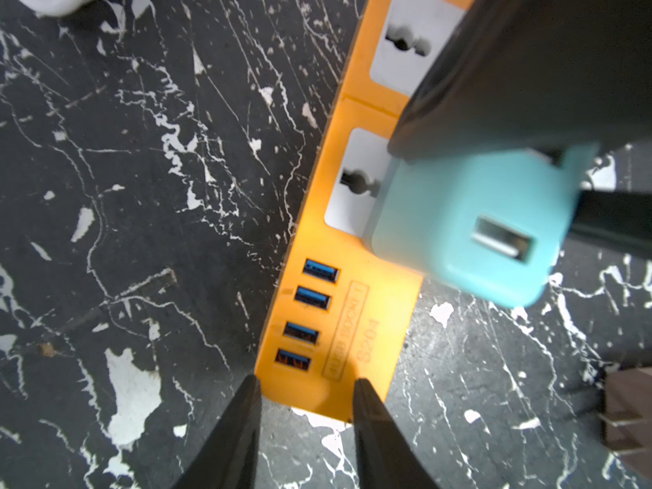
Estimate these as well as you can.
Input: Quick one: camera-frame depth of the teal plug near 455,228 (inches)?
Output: ~2.0 in
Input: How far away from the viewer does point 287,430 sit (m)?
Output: ~0.124 m
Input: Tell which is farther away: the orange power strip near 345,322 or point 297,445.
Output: point 297,445
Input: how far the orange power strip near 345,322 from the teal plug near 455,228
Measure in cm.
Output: ~5.4 cm
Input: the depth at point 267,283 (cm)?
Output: ~11.9 cm
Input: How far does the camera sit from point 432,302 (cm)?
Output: ~13.1 cm
